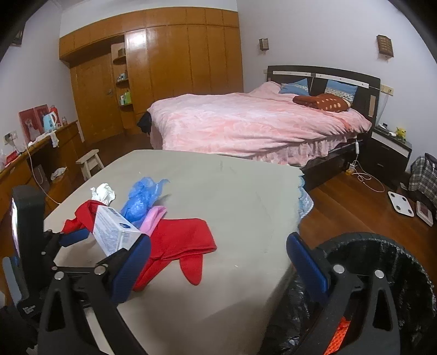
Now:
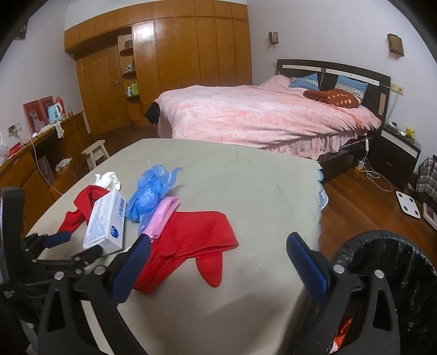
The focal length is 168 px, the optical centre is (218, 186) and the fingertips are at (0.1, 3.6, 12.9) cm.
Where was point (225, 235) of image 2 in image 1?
[205, 239]
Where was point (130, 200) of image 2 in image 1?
[122, 209]
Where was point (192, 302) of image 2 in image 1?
[176, 298]
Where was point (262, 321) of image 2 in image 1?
[239, 316]
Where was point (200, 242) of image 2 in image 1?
[183, 246]
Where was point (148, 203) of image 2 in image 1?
[138, 212]
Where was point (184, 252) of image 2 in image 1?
[169, 255]
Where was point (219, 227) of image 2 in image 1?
[199, 232]
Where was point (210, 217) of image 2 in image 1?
[192, 223]
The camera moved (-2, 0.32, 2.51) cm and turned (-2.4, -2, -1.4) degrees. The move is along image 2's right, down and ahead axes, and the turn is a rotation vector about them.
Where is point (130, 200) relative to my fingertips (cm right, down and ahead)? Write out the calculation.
Match in image 1: (122, 209)
Lens distortion: too large to triangulate
Depth ≈ 23.5 cm
Right of the camera ≈ -13.7 cm
Down from the camera ≈ 2.3 cm
Offset = (right, down, depth) − fingertips = (-13.7, 2.3, 23.5) − (0.1, 3.6, 12.9) = (-13.8, -1.3, 10.6) cm
Between the fingers? no
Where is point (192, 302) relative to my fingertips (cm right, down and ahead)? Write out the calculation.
Match in image 1: (176, 298)
Lens distortion: too large to triangulate
Depth ≈ 14.3 cm
Right of the camera ≈ -2.7 cm
Down from the camera ≈ 12.1 cm
Offset = (right, down, depth) − fingertips = (-2.7, 12.1, 14.3) − (0.1, 3.6, 12.9) = (-2.8, 8.5, 1.4) cm
Between the fingers? no
